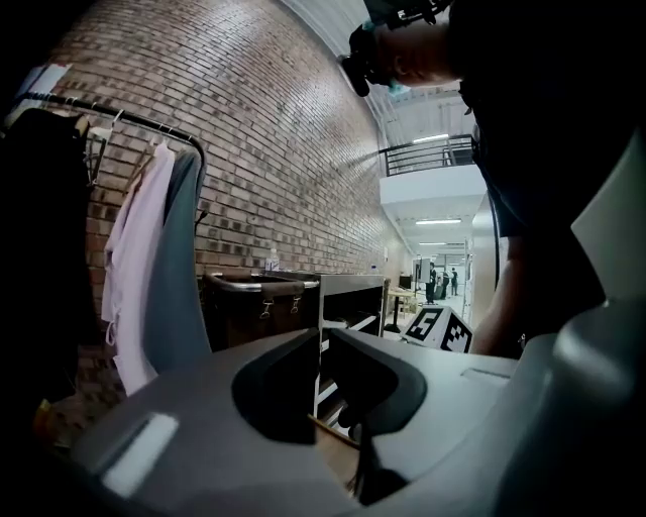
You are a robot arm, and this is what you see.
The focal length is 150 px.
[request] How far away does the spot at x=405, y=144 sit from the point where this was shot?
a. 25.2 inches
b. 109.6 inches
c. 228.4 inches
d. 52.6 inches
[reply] b
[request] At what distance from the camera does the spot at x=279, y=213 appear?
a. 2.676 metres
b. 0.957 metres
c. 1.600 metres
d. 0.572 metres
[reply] b
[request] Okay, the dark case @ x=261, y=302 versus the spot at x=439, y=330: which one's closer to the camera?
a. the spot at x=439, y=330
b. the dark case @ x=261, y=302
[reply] a
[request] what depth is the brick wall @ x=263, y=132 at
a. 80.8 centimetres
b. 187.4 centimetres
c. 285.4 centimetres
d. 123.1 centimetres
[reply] a
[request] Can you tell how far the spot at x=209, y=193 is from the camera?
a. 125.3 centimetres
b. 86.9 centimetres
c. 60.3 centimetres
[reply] c
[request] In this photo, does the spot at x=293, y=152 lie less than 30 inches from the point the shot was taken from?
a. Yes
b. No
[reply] b
